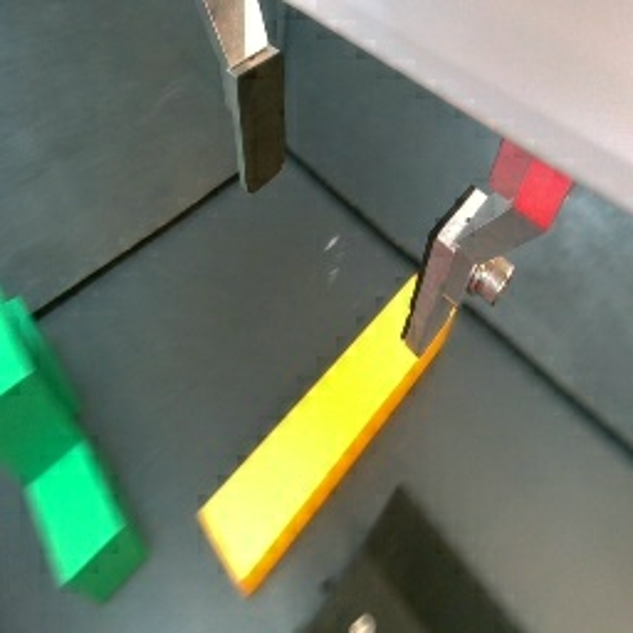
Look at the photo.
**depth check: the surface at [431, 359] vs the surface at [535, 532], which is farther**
The surface at [431, 359]

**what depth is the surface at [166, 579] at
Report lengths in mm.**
Approx. 230 millimeters

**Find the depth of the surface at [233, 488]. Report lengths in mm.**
Approx. 219 millimeters

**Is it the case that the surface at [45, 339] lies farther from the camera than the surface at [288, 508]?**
Yes

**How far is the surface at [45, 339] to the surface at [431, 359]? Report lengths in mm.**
Approx. 309 millimeters

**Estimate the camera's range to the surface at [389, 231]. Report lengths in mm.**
Approx. 367 millimeters

